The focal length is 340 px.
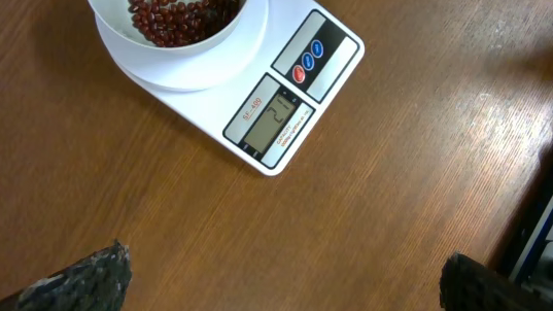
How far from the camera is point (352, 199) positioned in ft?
1.030

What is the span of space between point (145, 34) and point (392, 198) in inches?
10.25

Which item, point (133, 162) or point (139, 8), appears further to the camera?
point (133, 162)

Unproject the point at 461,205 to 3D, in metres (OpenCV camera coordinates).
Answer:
(0.180, 0.049, 0.316)

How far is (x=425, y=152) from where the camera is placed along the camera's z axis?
31.8cm

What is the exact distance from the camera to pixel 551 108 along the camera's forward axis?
0.323 metres

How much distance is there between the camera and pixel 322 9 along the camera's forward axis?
0.299m

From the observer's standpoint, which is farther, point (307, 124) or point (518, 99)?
point (518, 99)

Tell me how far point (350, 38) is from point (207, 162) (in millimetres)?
174

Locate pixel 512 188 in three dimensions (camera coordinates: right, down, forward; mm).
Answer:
(233, 33, 318)

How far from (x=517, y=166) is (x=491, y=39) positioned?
130 mm

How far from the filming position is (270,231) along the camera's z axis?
1.020 ft

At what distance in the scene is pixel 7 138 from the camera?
0.309 meters

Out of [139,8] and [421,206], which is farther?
[421,206]

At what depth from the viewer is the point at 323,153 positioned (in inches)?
12.41

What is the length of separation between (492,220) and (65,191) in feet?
1.322

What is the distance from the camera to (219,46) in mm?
272

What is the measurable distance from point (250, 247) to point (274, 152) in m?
0.091

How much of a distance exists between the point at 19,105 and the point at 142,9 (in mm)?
150

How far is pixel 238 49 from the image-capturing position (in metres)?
0.282

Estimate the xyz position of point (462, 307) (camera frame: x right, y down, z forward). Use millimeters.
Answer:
(50, 41, 87)
